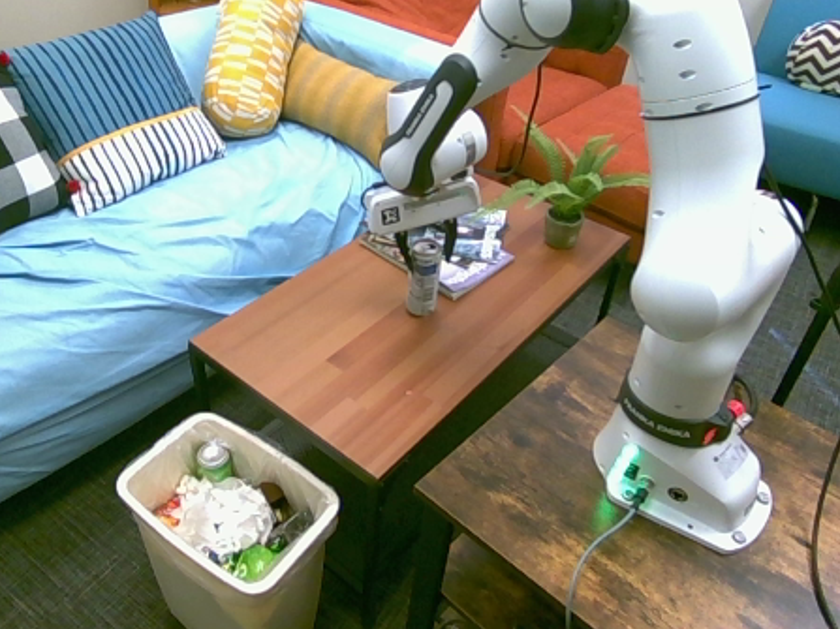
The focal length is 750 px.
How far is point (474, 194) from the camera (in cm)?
128.4
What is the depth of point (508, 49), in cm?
92.3
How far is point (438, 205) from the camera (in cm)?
128.5
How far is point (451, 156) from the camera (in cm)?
110.1
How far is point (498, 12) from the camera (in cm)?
89.9
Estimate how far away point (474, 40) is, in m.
0.946
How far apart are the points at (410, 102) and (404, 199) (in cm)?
18.0
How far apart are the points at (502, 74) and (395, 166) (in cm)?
21.3
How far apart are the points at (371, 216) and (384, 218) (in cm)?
2.3
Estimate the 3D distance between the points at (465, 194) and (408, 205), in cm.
10.0
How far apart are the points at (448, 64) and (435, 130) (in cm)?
9.2
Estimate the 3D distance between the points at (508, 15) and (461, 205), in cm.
45.0
